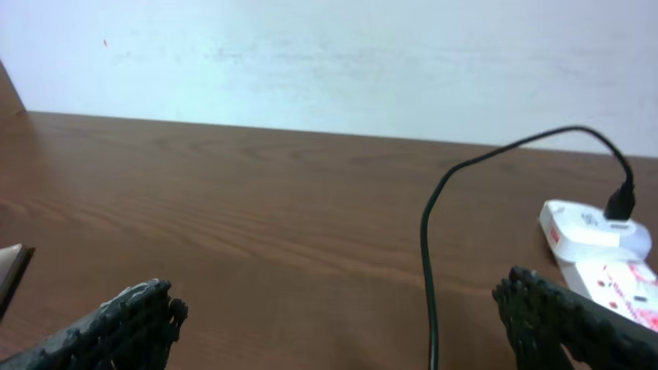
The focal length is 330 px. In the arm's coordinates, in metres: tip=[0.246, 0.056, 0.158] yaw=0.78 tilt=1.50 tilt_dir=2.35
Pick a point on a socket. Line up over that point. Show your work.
Socket: pixel (608, 256)
Going straight down, the gripper lands: below the image
Error right in the image ~ 0.240 m
Error up in the image ~ 0.156 m
Image right, in the arm's axes = (cos(yaw), sin(yaw)) = (cos(0.78), sin(0.78)) = (0.711, 0.703)
Image up, in the arm's axes = (-sin(yaw), cos(yaw)) = (-0.703, 0.711)
Move = error right * image right + error up * image up = 0.240 * (0.711, 0.703) + 0.156 * (-0.703, 0.711) = (0.061, 0.280) m
Goal = tip + move = (0.246, 0.056) + (0.061, 0.280) = (0.307, 0.336) m
Length of the move = sqrt(0.061**2 + 0.280**2) = 0.287 m
Lined up before the move (within 0.02 m)? 0.287 >= 0.02, so no
